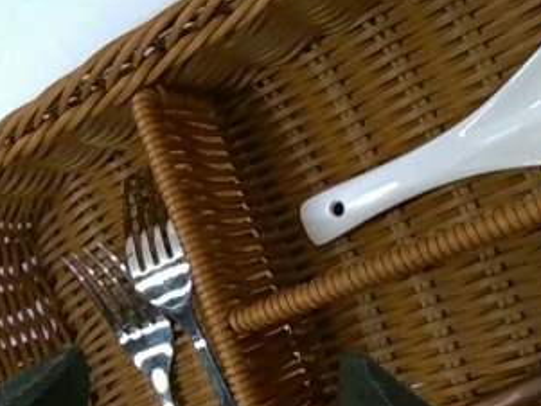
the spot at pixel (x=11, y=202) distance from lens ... 31 centimeters
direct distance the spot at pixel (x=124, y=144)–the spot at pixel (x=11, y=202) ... 6 centimeters
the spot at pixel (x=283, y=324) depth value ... 26 centimeters
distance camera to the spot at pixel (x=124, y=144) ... 30 centimeters
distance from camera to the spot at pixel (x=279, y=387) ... 24 centimeters
